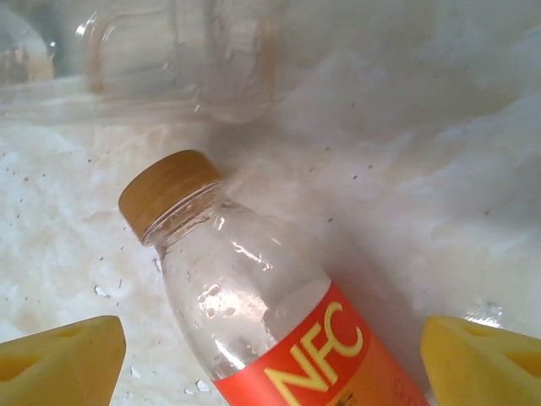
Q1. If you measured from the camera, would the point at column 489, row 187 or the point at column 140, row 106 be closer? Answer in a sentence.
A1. The nearer one is the point at column 489, row 187.

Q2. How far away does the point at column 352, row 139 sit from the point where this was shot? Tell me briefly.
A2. 13.3 cm.

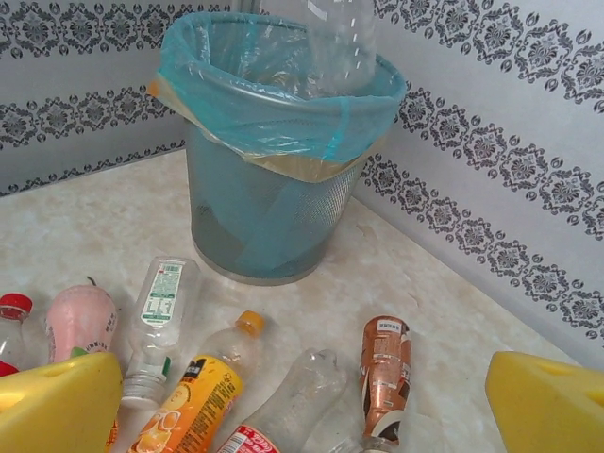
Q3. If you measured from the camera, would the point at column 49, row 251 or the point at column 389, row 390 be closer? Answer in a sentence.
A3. The nearer one is the point at column 389, row 390.

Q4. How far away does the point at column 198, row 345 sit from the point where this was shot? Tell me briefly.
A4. 43.9 cm.

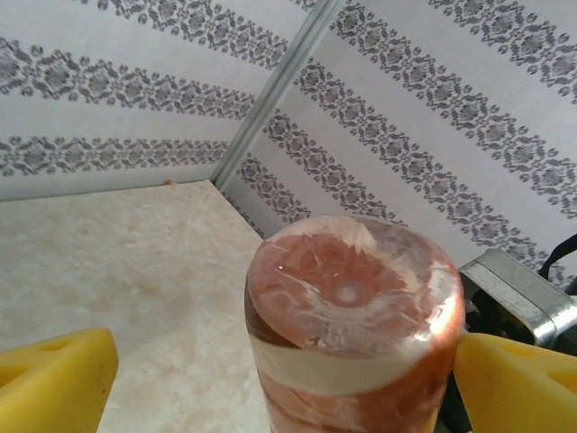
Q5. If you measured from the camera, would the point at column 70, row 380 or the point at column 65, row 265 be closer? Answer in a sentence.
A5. The nearer one is the point at column 70, row 380.

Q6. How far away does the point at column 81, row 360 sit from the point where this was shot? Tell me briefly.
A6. 7.9 cm.

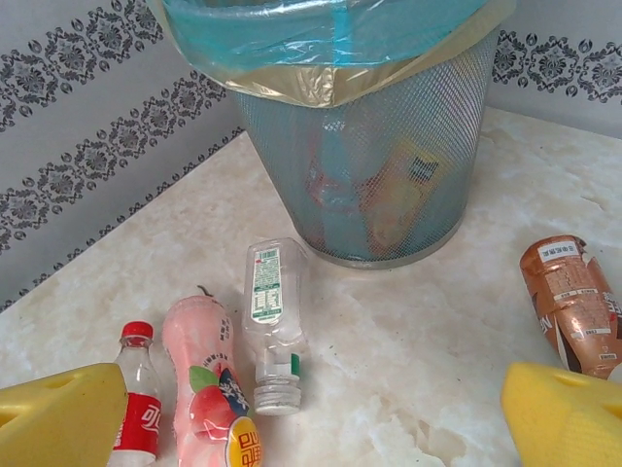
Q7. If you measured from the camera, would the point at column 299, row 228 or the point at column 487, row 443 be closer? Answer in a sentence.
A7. The nearer one is the point at column 487, row 443.

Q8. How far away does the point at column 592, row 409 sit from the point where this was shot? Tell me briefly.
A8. 6.8 cm.

